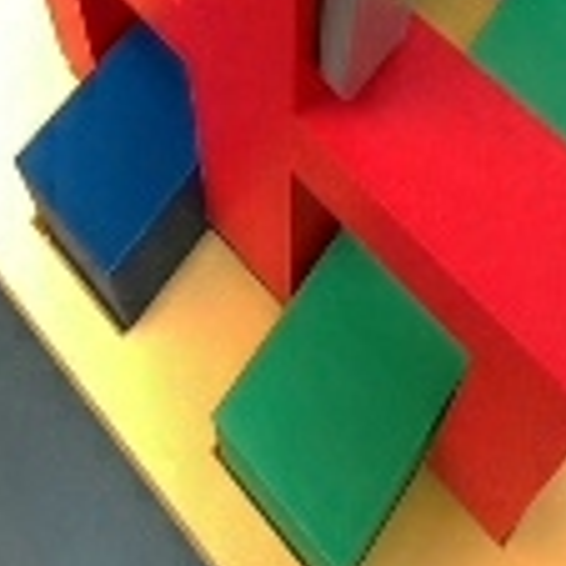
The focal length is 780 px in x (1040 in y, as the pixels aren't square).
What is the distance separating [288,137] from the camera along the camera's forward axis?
160 mm

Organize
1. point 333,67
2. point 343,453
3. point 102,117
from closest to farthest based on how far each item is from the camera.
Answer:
point 333,67 < point 343,453 < point 102,117

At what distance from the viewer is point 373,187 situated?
0.485ft

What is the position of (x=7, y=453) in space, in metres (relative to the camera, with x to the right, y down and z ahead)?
(-0.089, 0.041, 0.255)

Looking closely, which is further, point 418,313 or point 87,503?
point 87,503

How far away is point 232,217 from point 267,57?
5.9 centimetres

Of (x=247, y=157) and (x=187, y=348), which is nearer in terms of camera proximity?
(x=247, y=157)

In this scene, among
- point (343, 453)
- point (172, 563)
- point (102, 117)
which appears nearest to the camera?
point (343, 453)

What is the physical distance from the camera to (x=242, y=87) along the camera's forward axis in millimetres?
161

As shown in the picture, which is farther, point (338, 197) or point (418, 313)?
point (418, 313)

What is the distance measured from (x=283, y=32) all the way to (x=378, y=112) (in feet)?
0.084

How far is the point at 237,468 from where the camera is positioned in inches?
7.25

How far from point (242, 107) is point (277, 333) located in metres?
0.039

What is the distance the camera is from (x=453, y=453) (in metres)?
0.181

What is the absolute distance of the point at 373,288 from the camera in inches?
7.16

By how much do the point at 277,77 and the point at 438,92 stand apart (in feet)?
0.106

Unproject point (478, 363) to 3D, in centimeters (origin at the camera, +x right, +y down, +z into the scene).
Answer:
(3.7, 1.1, 15.5)

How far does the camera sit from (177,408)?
0.666 ft

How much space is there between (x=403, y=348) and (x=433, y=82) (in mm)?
47

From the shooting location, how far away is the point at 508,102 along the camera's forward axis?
15.3 centimetres

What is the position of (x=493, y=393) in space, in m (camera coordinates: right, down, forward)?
(0.041, 0.016, 0.158)

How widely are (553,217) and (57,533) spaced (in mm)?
171

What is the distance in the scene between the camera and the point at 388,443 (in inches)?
6.77
